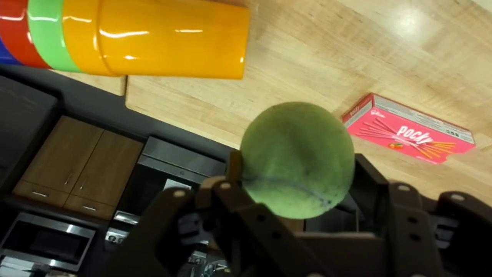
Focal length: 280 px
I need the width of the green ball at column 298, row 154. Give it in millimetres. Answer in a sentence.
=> The breadth of the green ball at column 298, row 154 is about 60mm.
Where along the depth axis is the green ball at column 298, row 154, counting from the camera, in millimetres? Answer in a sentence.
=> The distance between the lens and the green ball at column 298, row 154 is 144mm.
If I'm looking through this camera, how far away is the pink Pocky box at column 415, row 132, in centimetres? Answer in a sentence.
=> Along the camera's viewing axis, the pink Pocky box at column 415, row 132 is 34.1cm out.
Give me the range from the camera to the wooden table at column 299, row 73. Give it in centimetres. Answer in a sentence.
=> The camera sees the wooden table at column 299, row 73 at a depth of 33.1cm.
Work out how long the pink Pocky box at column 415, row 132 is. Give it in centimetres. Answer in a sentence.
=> Lengthwise, the pink Pocky box at column 415, row 132 comes in at around 15.4cm.
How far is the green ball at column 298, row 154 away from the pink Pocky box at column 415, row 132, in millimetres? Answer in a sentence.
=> Going straight from the green ball at column 298, row 154 to the pink Pocky box at column 415, row 132 covers 266mm.
